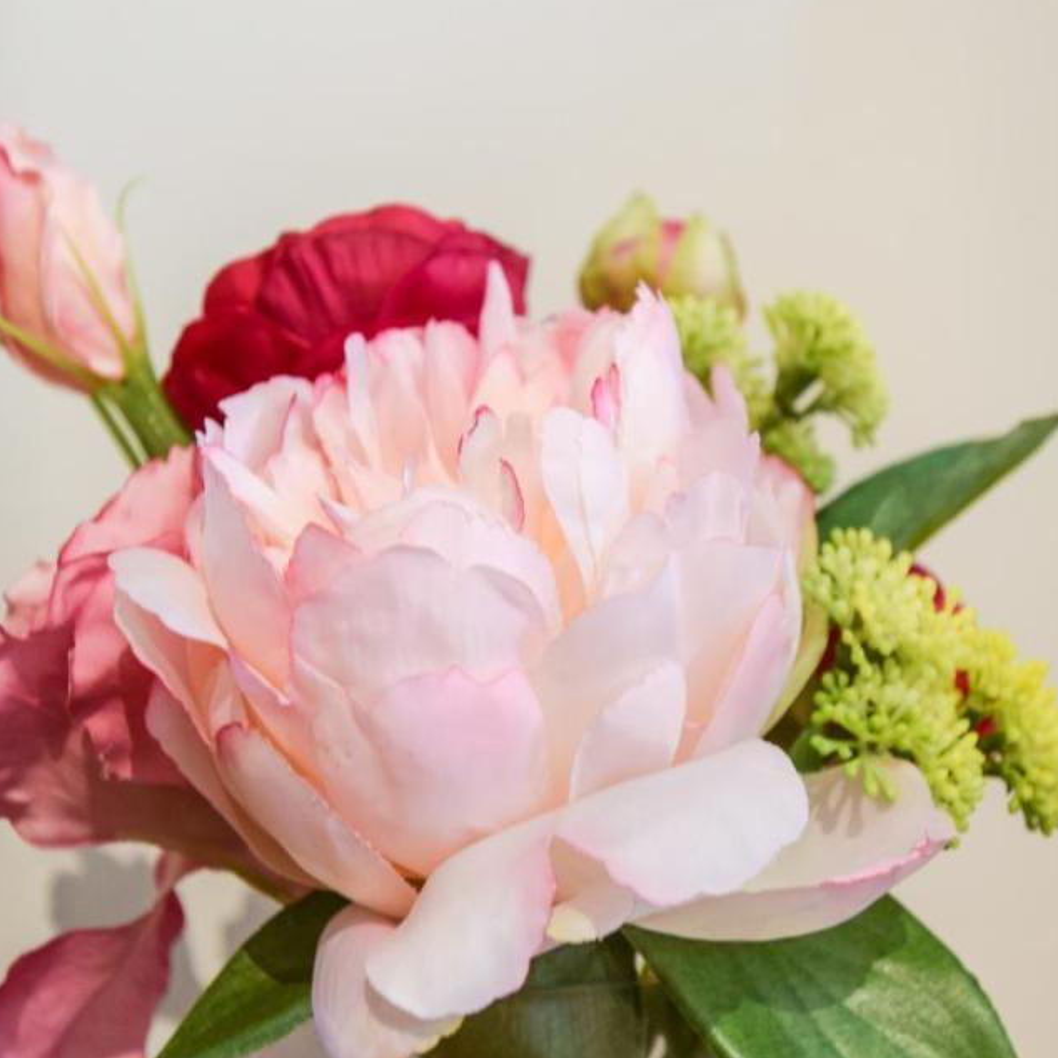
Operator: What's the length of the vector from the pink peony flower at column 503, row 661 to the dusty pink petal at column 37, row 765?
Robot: Roughly 4.0 in in a straight line.
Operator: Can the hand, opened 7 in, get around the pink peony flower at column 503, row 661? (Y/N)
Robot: Y.
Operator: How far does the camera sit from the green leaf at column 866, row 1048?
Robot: Roughly 10.9 in.
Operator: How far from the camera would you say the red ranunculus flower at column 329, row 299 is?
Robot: Approximately 13.1 in.
